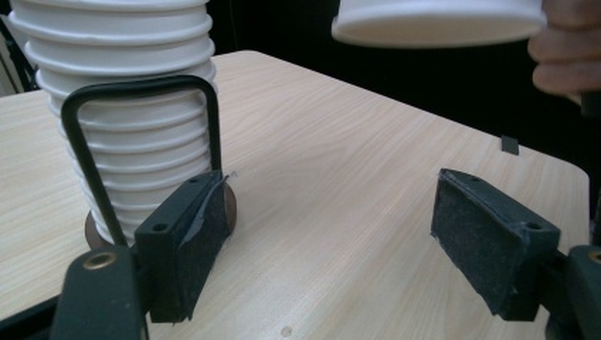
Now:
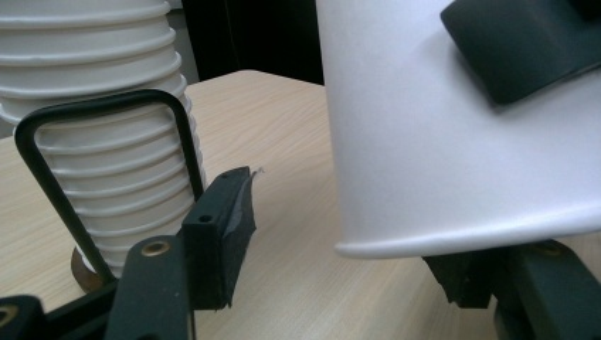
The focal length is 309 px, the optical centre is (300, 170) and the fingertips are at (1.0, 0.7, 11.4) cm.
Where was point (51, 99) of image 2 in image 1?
[98, 78]
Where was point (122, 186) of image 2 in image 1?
[151, 164]
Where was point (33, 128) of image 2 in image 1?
[78, 104]
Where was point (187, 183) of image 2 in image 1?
[208, 165]
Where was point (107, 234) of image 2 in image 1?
[129, 208]
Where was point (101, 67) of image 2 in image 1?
[147, 50]
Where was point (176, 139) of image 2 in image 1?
[204, 123]
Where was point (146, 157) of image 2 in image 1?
[176, 139]
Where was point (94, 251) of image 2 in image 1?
[115, 223]
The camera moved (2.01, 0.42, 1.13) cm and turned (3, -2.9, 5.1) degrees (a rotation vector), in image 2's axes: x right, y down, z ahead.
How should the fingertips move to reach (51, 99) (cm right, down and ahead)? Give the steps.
Same point in image 1: (98, 78)
Lens distortion: small
Corrected for the turn = (98, 78) rotated by (-3, 2.9, -5.1) degrees = (116, 115)
Shift in x = 116 - 51 = 65 px
Pixels from centre = 116 - 300 = -184 px
Depth = (focal length × move right - pixels from centre × move ahead) / shift = (309 × 2.01 - (-184) × 1.13) / 65 = (621.09 - (-207.92)) / 65 = 829.01 / 65 = 12.8 cm
Right of the camera ≈ -10.5 cm
Down from the camera ≈ -3.0 cm
Offset = (right, down, depth) - fingertips = (-10.5, -3.0, 12.8) - (1.0, 0.7, 11.4) = (-11.5, -3.7, 1.4) cm
Is that point where the fingertips would close? no
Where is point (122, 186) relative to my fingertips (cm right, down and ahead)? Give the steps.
Same point in image 1: (151, 164)
Lens distortion: small
Corrected for the turn = (151, 164) rotated by (-3, 2.9, -5.1) degrees = (170, 192)
Shift in x = 170 - 122 = 48 px
Pixels from centre = 170 - 300 = -130 px
Depth = (focal length × move right - pixels from centre × move ahead) / shift = (309 × 2.01 - (-130) × 1.13) / 48 = (621.09 - (-146.9)) / 48 = 767.99 / 48 = 16.0 cm
Right of the camera = (x - centre x) × depth / focal length = (122 - 300) × 16.0 / 309 = -9.2 cm
Down from the camera = (y - centre y) × depth / focal length = (186 - 170) × 16.0 / 309 = 0.8 cm
Offset = (right, down, depth) - fingertips = (-9.2, 0.8, 16.0) - (1.0, 0.7, 11.4) = (-10.2, 0.1, 4.6) cm
Is that point where the fingertips would close? no
